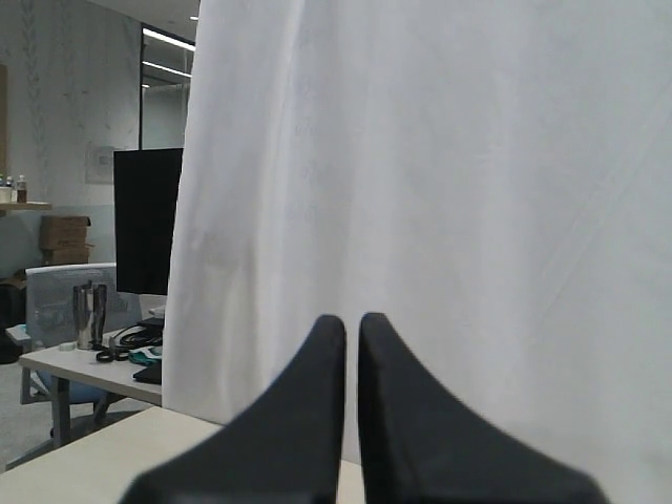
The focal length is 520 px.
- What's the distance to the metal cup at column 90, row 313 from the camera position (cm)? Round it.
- Roughly 145 centimeters from the viewpoint.
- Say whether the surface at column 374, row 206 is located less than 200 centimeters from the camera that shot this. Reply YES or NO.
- YES
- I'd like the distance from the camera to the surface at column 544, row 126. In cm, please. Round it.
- Depth: 71 centimeters.
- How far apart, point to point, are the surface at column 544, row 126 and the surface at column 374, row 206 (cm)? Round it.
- Close to 27 centimeters.
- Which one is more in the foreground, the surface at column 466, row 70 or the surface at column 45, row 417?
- The surface at column 466, row 70, by the look of it.
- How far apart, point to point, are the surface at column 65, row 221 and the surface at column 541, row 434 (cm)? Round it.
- Roughly 507 centimeters in a straight line.
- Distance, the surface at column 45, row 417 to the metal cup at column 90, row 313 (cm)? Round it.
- approx 137 centimeters
